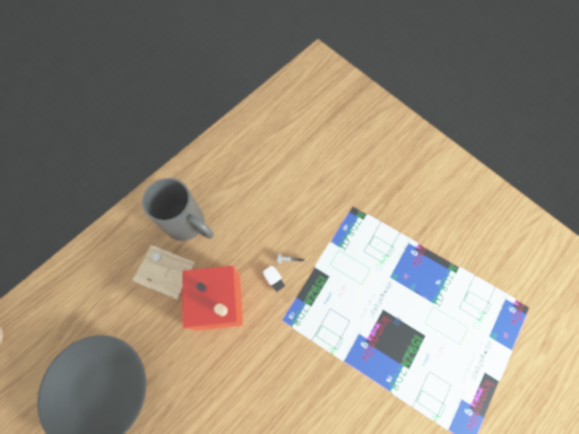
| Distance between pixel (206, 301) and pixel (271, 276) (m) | 0.111 |
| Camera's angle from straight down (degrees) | 19 |
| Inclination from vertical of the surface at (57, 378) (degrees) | 40 |
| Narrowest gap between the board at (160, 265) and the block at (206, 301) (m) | 0.009 |
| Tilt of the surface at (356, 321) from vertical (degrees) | 90 |
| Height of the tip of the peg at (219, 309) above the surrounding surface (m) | 0.023 |
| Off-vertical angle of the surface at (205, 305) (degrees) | 90 |
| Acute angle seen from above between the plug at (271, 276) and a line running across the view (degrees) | 56 |
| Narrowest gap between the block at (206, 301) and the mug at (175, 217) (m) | 0.049 |
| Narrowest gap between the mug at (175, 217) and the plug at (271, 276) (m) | 0.088 |
